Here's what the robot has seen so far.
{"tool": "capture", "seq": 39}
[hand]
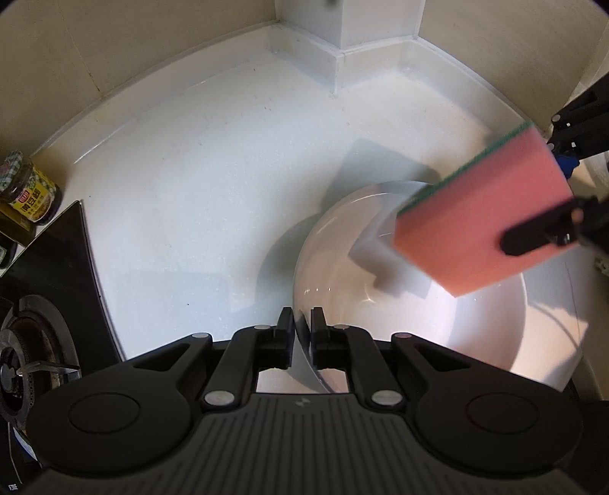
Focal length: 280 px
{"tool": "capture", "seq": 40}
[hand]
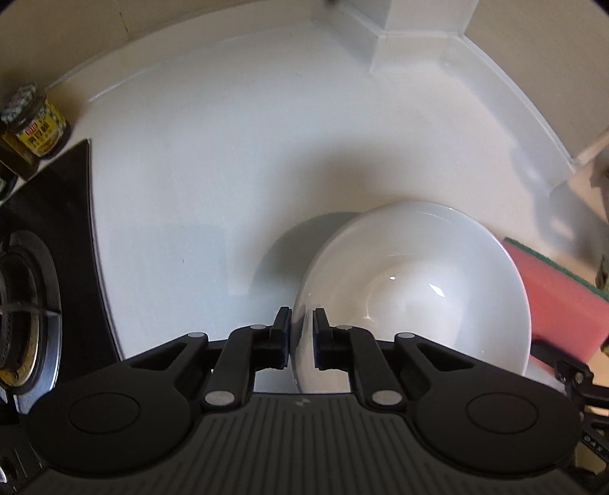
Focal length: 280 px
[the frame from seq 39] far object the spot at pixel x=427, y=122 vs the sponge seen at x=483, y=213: The spot at pixel x=427, y=122
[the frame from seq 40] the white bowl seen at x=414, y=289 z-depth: 18.2 cm
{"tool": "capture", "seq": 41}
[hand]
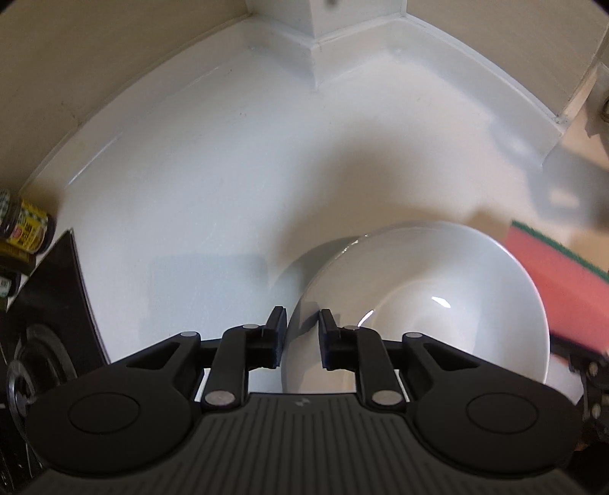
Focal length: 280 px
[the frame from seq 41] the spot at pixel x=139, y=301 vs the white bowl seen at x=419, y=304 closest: The white bowl seen at x=419, y=304
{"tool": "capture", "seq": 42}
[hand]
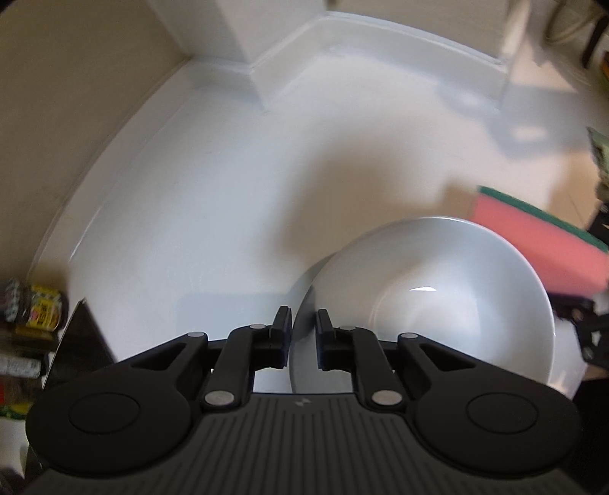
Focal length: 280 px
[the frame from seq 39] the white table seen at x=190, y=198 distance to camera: 26.9 cm
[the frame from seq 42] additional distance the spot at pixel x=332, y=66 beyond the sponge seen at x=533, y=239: 18.3 cm
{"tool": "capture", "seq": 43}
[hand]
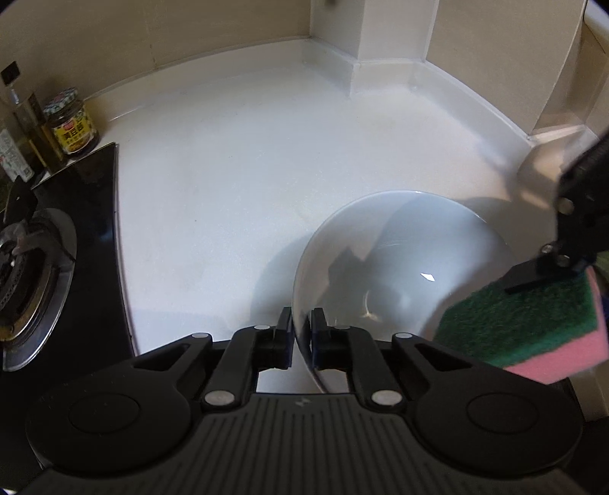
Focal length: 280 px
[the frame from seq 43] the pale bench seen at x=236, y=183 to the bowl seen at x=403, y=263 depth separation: 10.2 cm
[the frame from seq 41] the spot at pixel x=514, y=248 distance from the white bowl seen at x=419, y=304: 12.4 cm
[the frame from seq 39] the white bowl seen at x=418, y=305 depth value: 19.3 cm
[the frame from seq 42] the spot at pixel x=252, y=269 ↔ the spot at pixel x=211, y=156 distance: 15.4 cm
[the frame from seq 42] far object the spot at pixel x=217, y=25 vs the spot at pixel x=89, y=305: The spot at pixel x=89, y=305
